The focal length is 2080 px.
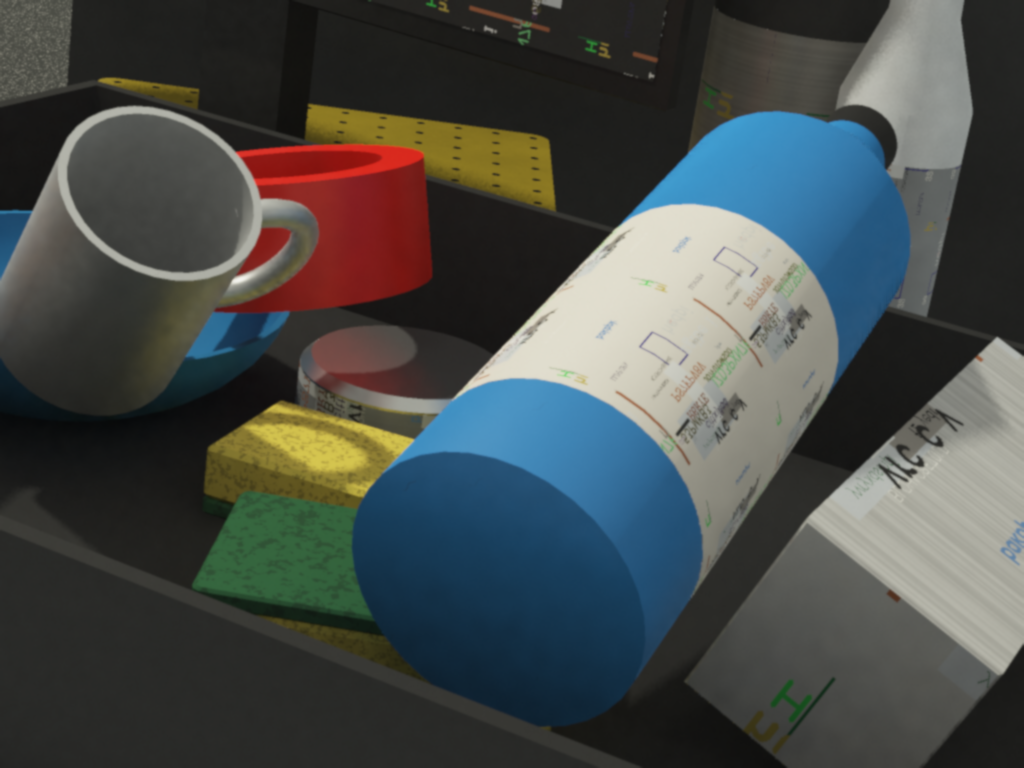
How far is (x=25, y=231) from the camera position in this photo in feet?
2.31

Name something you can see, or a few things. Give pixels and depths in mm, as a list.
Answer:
- bottle (635,419): 559 mm

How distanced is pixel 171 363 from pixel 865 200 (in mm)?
245

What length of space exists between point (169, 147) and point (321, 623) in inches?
7.71

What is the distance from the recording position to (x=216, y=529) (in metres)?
0.74

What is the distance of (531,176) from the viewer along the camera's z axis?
123.4 cm

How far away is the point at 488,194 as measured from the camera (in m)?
0.92

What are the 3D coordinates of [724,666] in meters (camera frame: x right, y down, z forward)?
(0.063, 0.084, 0.618)

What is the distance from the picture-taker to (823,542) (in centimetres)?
59.2

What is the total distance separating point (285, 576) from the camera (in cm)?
62.4

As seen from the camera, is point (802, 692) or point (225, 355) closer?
point (802, 692)

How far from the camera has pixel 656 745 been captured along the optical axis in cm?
64.1

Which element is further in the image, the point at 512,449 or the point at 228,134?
the point at 228,134

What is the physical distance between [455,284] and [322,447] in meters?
0.20

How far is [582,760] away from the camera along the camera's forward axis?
49.0 cm

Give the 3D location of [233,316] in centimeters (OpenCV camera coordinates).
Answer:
(-11.7, -2.8, 87.2)

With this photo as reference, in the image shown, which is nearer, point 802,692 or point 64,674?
point 64,674

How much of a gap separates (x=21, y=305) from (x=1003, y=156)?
2.592 ft
